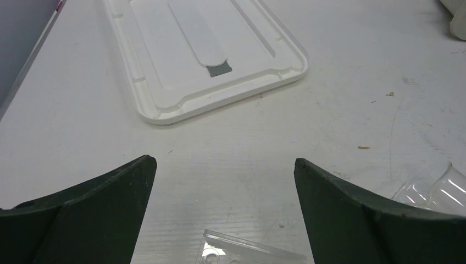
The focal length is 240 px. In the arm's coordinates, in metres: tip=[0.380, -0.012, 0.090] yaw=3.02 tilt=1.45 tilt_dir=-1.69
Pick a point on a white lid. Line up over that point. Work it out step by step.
White lid: pixel (211, 51)
Going straight down, the gripper lands at: (223, 201)
Error right in the picture ≈ -0.023 m
Error up in the picture ≈ 0.196 m
Picture right, in the arm's axes = (cos(yaw), sin(yaw)) = (cos(3.02), sin(3.02)) = (-0.993, 0.121)
Picture up, in the arm's axes = (-sin(yaw), cos(yaw)) = (-0.121, -0.993)
Move = error right * picture right + error up * picture up = -0.023 * (-0.993, 0.121) + 0.196 * (-0.121, -0.993) = (-0.001, -0.197) m
Goal = tip + move = (0.380, -0.012) + (-0.001, -0.197) = (0.379, -0.209) m
Distance to move = sqrt((-0.001)^2 + (-0.197)^2) = 0.197 m
Lined up before moving (within 0.02 m)? 0.197 >= 0.02, so no
